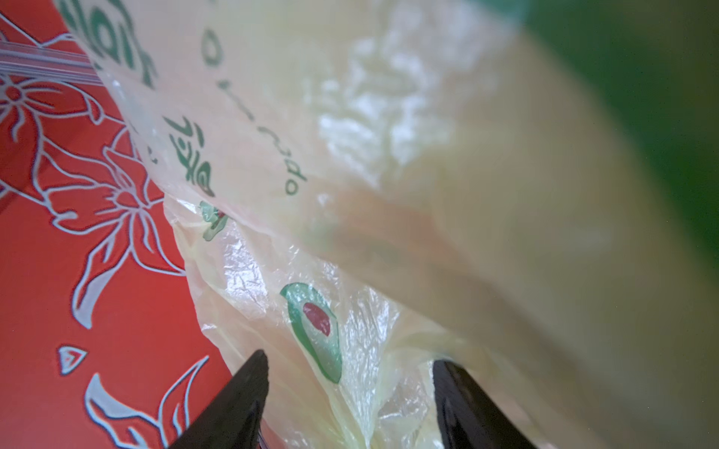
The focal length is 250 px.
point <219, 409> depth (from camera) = 65 mm
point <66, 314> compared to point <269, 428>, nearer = point <269, 428>
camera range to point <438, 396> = 94 mm
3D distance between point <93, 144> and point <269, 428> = 604 mm
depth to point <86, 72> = 485 mm
